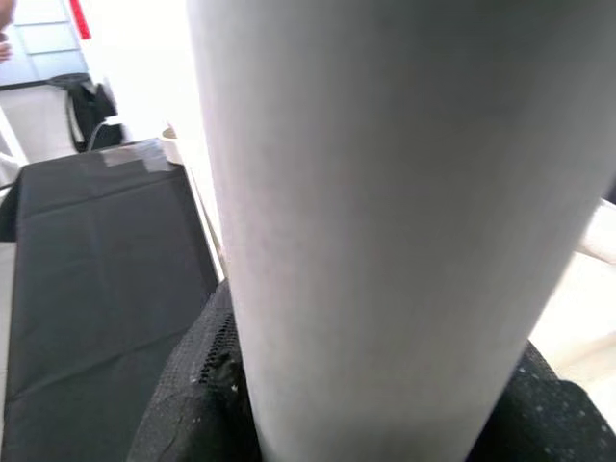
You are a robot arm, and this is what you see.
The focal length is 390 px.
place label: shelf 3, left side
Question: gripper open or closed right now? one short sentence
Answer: It's open, with the fingers spread apart on either side of the large object.

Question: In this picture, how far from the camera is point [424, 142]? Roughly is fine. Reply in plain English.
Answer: Estimated at 44 mm.

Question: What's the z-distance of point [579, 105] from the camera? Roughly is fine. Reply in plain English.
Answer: I'd estimate 42 mm.

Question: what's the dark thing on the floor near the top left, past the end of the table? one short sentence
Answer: It looks like a black bag or backpack.

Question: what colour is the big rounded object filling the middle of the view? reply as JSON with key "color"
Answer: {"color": "grey"}

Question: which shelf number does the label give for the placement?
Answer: Shelf 3

